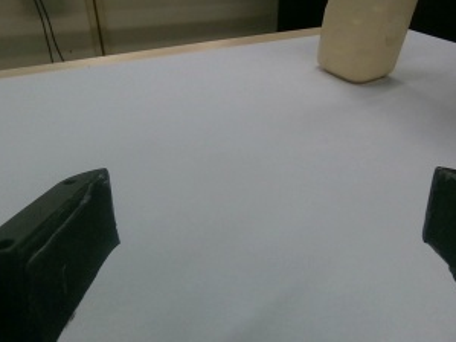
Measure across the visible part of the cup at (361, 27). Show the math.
True size: about 9.9 cm
Edge pixels: (323, 19), (405, 37)
Apparent size = sqrt((405 - 323)^2 + (37 - 19)^2) = 84 px
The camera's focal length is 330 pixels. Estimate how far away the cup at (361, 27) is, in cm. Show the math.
Depth = focal length * true size / apparent size = 330 * 9.9 / 84 = 38.9 cm
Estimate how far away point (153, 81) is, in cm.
38.0
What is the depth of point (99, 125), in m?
0.30
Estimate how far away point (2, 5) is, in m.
1.16
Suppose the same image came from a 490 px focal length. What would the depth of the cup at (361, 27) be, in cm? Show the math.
Depth = focal length * true size / apparent size = 490 * 9.9 / 84 = 57.8 cm
